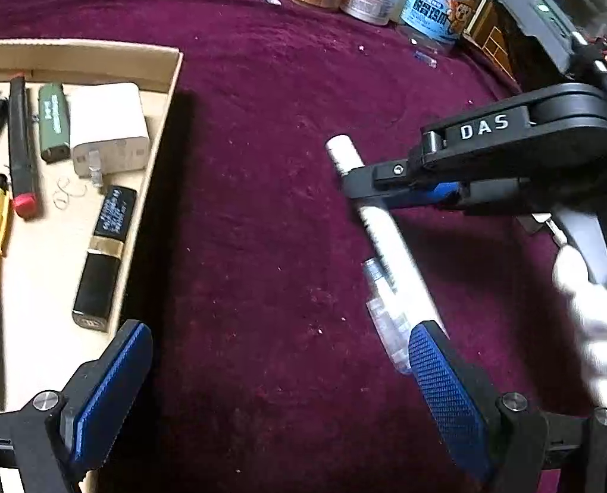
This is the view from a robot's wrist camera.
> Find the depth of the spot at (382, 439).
About 0.159 metres
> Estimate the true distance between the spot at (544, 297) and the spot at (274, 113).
About 0.268 metres
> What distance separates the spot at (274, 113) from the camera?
About 0.273 metres
